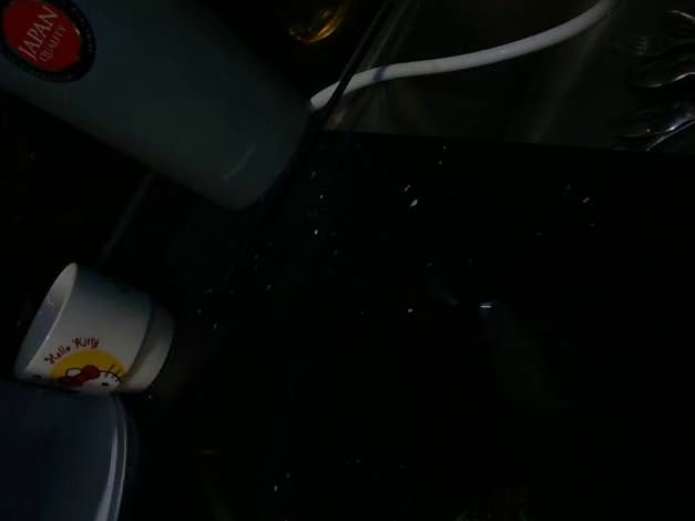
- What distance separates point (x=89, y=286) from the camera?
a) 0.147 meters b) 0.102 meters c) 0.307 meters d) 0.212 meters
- c
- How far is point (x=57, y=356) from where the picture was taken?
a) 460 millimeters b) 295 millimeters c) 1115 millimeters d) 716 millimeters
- b
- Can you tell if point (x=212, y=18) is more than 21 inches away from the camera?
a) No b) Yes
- a
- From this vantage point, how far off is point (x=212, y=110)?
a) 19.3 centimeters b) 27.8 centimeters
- b
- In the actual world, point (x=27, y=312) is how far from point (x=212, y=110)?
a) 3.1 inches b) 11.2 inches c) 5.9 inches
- b
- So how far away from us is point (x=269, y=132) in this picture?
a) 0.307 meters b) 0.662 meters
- a
